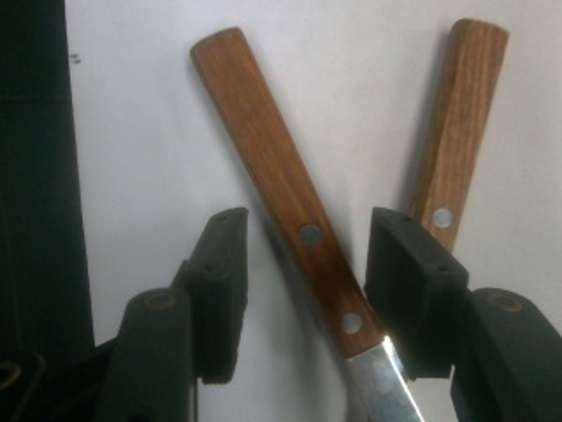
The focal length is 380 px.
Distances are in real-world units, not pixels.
[INFO] distance from pixel (197, 18) to pixel (292, 333): 101mm
[INFO] d(pixel (548, 243), pixel (471, 241)): 28mm
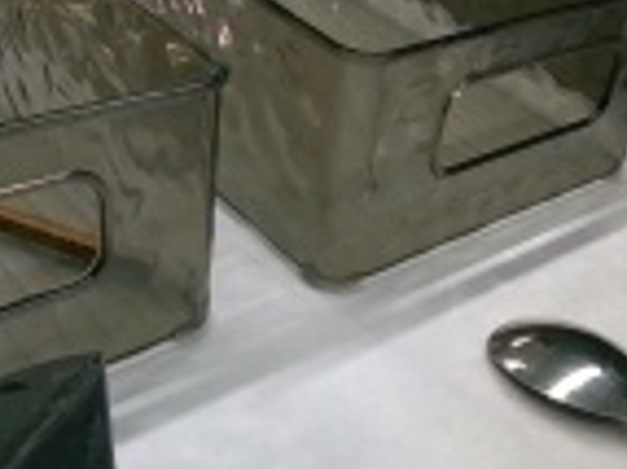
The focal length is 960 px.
[INFO] distance from pixel (173, 133) to pixel (287, 173): 63mm
[INFO] d(pixel (221, 287), pixel (594, 46)): 139mm
